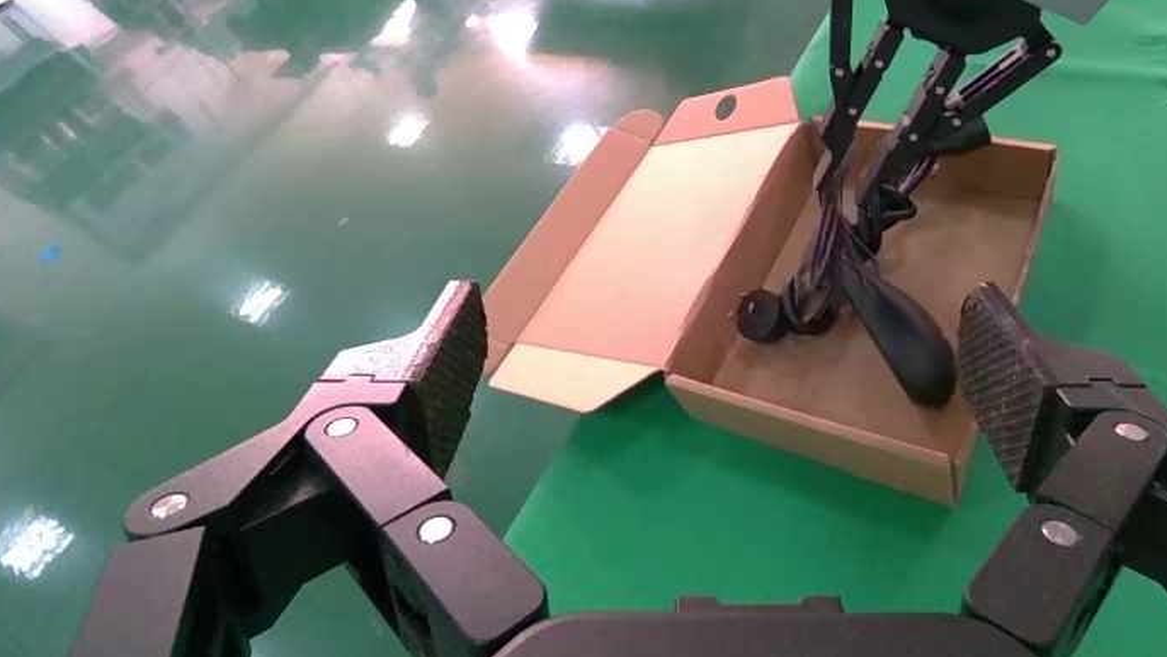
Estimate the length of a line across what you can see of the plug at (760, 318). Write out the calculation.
True size ≈ 3.7 cm
Edge pixels: (751, 291), (768, 342)
Size in pixels = √((768 − 751)² + (342 − 291)²) = 54 px
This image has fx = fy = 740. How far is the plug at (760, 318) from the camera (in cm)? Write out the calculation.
Distance = focal length × true size / size in pixels = 740 × 3.7 / 54 = 50.7 cm
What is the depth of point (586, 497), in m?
0.493
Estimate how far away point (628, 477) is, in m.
0.492
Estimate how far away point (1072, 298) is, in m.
0.472
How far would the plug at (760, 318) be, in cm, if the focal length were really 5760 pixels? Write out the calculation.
Distance = focal length × true size / size in pixels = 5760 × 3.7 / 54 = 394.7 cm
